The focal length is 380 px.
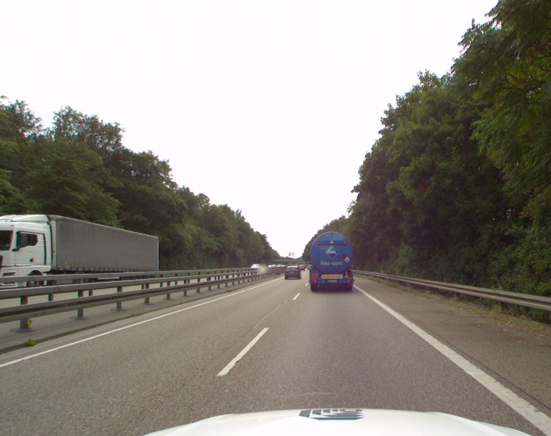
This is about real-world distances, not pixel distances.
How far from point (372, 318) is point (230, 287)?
17.2m

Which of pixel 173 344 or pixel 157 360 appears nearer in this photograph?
pixel 157 360

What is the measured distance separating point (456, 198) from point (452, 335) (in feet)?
42.6

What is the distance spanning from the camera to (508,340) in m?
6.77

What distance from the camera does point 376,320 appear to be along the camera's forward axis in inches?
390

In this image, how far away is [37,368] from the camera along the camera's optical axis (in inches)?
246

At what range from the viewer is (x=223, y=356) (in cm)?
647

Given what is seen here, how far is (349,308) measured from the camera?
42.8ft

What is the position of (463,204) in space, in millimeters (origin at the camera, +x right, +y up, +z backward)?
(11680, 847, -22607)

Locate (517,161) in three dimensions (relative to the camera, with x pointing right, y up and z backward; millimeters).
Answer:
(6796, 1577, -10193)

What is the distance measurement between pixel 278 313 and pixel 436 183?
12.1 m

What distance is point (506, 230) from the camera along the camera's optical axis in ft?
56.5

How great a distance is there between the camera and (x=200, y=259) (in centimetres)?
7744

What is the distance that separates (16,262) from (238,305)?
1263cm

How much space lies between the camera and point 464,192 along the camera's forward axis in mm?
19477

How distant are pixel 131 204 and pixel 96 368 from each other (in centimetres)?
5008

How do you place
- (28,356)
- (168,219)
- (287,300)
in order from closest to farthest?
(28,356), (287,300), (168,219)

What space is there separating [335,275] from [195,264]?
5783 cm

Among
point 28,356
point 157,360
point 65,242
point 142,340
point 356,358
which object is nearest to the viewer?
point 356,358

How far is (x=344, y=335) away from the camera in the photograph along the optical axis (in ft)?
26.3

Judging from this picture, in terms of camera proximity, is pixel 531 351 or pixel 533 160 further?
pixel 533 160

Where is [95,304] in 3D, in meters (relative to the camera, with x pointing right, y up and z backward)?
(-4.98, -2.46, -11.39)

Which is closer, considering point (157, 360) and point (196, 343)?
point (157, 360)
